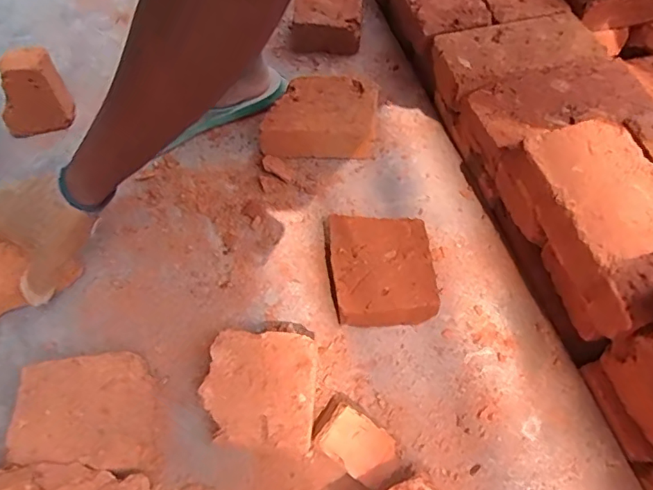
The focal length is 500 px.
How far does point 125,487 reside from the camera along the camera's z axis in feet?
1.33

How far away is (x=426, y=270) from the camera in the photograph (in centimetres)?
51.0

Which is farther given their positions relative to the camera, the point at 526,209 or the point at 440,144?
the point at 440,144

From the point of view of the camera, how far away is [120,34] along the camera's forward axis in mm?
844

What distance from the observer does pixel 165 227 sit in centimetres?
61.4

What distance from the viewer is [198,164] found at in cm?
67.3

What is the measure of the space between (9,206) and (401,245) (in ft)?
1.32

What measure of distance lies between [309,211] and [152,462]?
32.0cm

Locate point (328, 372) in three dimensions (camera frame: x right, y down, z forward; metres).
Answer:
(0.002, 0.130, 0.512)

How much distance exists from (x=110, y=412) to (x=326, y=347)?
21.1 cm

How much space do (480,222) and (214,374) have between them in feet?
1.15

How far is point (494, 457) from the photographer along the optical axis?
46.2 centimetres

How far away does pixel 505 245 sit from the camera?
57.9 centimetres

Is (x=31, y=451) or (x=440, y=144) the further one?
(x=440, y=144)

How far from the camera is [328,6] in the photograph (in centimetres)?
74.8

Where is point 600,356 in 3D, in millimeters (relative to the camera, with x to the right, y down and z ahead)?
(265, 108, 488)

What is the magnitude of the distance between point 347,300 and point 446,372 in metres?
0.12

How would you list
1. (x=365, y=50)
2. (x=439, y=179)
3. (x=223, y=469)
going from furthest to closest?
(x=365, y=50)
(x=439, y=179)
(x=223, y=469)

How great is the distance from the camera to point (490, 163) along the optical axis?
0.58m

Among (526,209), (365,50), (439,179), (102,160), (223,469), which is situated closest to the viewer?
(102,160)

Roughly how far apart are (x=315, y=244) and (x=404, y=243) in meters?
0.12

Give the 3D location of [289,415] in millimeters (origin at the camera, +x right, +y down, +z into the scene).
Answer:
(-32, 148, 439)
